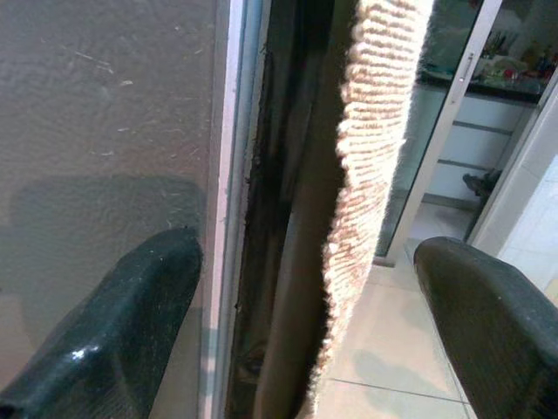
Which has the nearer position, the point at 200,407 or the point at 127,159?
the point at 127,159

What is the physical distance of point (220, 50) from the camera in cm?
8.1

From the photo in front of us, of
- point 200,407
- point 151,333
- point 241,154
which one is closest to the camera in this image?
point 151,333

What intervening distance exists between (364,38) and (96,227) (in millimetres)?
85

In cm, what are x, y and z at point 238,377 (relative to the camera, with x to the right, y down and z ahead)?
(-1.6, 6.4, 13.4)

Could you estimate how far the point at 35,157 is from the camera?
0.310 ft

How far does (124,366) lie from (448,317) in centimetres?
7.3

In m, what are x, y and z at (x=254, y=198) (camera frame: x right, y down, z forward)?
(-0.007, -0.003, 0.096)

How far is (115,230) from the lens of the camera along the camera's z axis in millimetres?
99

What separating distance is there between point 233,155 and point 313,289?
41 mm

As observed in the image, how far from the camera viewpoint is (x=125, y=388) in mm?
63

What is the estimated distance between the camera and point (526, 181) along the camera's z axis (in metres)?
1.12

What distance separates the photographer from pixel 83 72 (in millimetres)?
81

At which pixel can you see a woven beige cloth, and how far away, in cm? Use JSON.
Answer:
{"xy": [371, 175], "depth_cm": 7.5}

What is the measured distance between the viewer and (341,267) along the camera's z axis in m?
0.08

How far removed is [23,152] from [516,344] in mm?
121

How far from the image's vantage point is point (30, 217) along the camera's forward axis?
0.10 metres

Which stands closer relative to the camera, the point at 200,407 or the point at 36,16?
the point at 36,16
